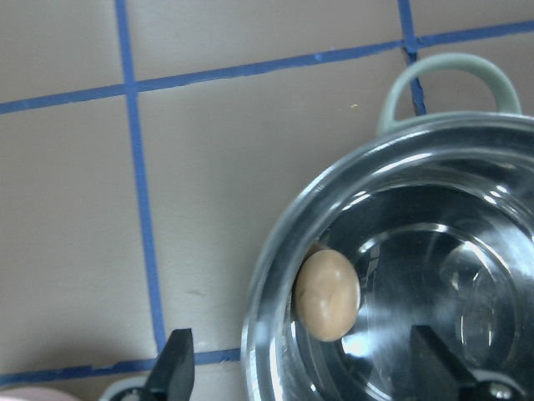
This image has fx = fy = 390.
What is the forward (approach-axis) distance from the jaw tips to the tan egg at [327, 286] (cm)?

The tan egg at [327, 286]: 10 centimeters.

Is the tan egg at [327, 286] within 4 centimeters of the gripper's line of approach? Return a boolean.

true

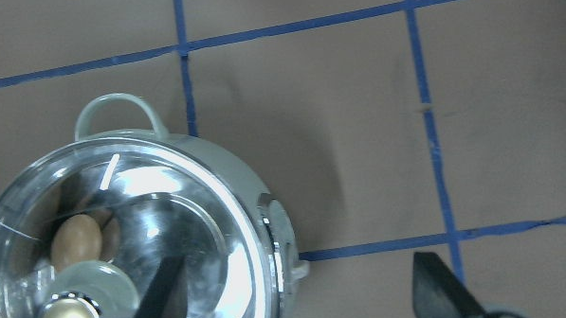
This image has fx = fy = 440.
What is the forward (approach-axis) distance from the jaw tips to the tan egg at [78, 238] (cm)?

The tan egg at [78, 238]: 23 centimeters.

